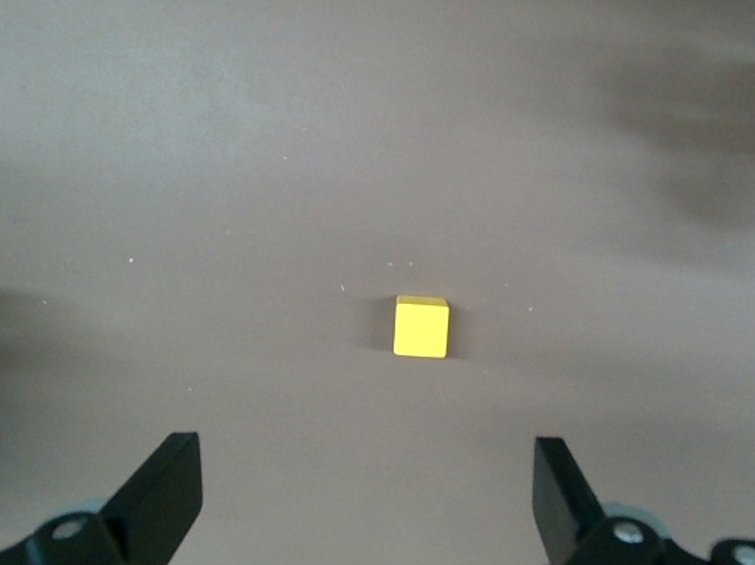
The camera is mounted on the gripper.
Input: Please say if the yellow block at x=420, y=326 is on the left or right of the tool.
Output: right
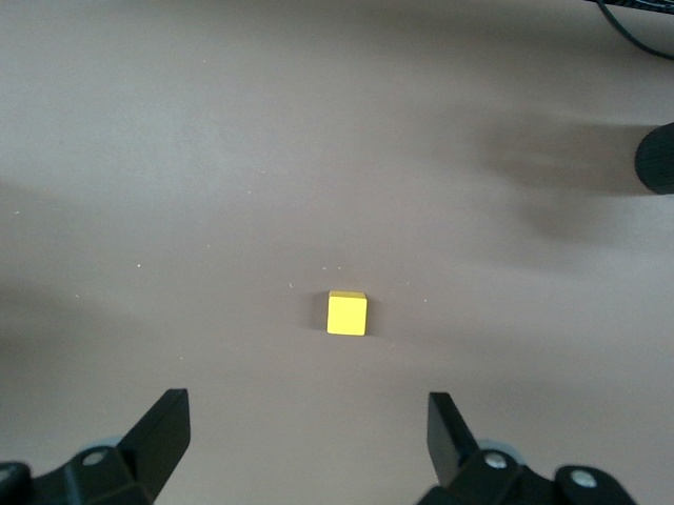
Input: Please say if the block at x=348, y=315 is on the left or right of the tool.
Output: right
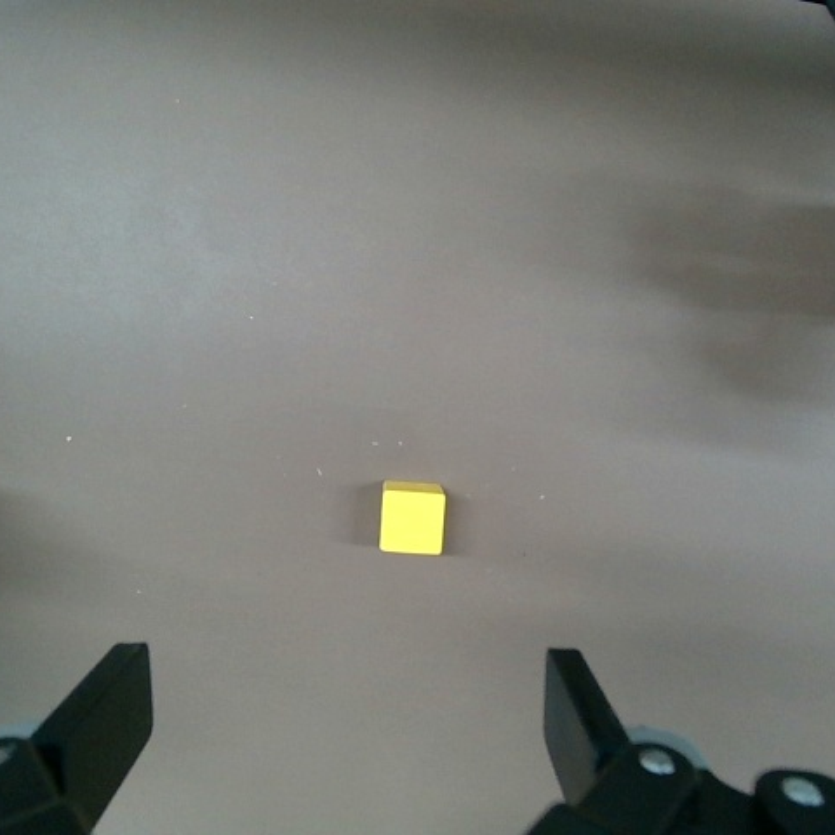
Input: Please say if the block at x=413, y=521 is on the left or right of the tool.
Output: right
